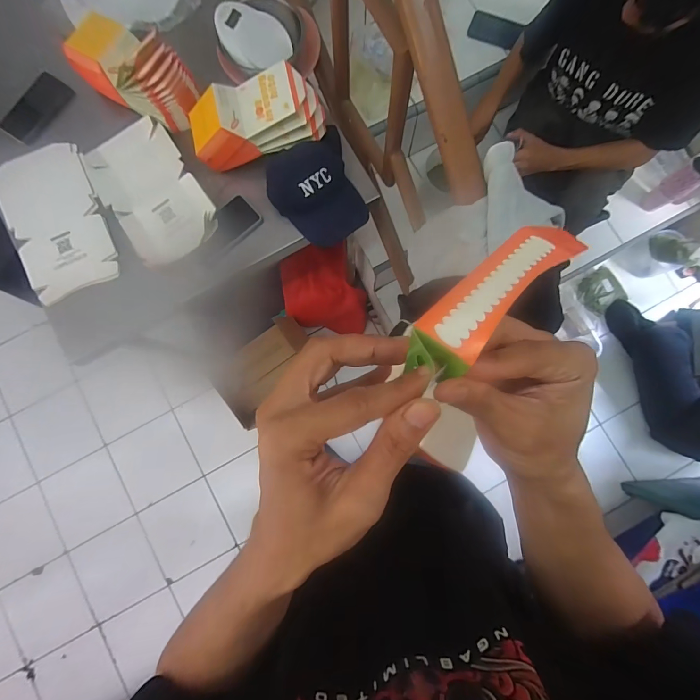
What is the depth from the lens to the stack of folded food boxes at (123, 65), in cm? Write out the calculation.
Opposite edges: (70, 34), (197, 101)
Actual span across the view ≈ 27.5 cm
Apparent span = √((197 - 70)² + (101 - 34)²) = 144 px
Focal length ≈ 360 px
Depth = focal length · actual span / apparent span = 360 · 27.5 / 144 = 68.8 cm
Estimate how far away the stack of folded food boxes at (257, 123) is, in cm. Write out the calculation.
Opposite edges: (192, 137), (317, 94)
Actual span across the view ≈ 25.0 cm
Apparent span = √((317 - 192)² + (137 - 94)²) = 132 px
Depth = focal length · actual span / apparent span = 360 · 25.0 / 132 = 68.2 cm
